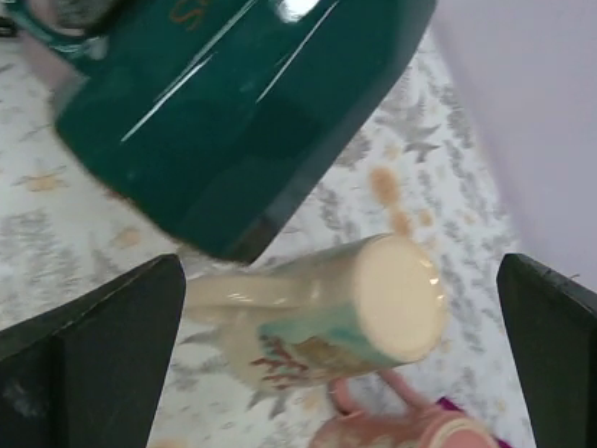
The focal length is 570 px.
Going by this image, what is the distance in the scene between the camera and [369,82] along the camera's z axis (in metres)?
0.164

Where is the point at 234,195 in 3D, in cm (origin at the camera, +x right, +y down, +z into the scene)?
(-1.8, -0.8, 16.5)

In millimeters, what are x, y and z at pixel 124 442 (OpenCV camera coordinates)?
(-34, 43, 117)

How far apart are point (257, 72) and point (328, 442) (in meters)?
0.319

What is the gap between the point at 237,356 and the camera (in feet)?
1.279

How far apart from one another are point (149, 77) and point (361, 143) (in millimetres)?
401

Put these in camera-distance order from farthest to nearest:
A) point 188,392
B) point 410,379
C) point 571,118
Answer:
point 571,118 > point 410,379 > point 188,392

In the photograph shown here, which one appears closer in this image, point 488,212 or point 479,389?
point 479,389

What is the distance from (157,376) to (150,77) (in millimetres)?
77

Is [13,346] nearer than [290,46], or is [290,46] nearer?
[13,346]

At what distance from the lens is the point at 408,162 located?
0.572 meters

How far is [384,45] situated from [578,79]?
491mm

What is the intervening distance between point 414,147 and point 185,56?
46.0 centimetres

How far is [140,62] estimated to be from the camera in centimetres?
15.5

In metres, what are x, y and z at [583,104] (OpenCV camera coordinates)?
(0.299, -0.125, 0.564)

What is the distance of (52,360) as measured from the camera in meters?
0.089

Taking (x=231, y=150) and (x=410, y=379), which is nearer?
(x=231, y=150)

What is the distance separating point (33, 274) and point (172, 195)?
8.94 inches

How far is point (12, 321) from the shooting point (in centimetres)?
33.5

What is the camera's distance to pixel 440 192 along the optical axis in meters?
0.588

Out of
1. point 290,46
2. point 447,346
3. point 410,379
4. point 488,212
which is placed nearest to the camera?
point 290,46

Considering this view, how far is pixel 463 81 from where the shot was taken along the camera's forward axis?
661 mm

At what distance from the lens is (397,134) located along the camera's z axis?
1.879 ft
